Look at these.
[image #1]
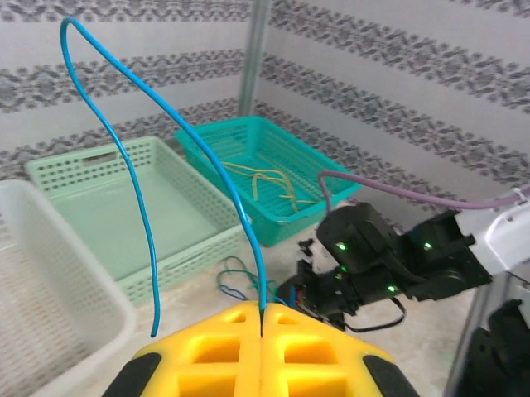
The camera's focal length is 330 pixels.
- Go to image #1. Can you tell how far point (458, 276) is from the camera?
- Depth: 12.8 inches.
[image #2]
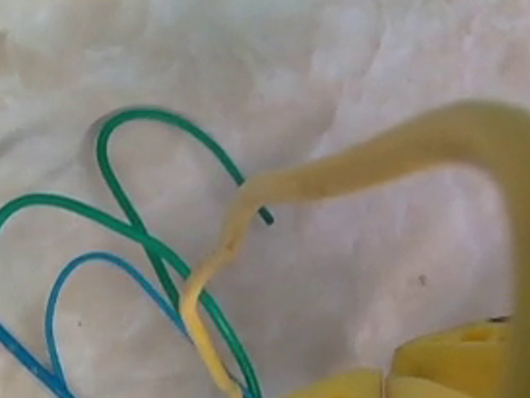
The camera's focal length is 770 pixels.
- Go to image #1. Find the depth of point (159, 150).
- 28.0 inches.
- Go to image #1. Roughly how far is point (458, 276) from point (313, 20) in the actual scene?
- Estimated: 26.0 inches.
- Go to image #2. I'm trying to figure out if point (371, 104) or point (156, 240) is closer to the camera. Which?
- The closer one is point (156, 240).
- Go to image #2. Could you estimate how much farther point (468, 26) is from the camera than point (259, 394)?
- My estimate is 3.2 inches.
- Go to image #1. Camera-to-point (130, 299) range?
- I'd say 18.2 inches.
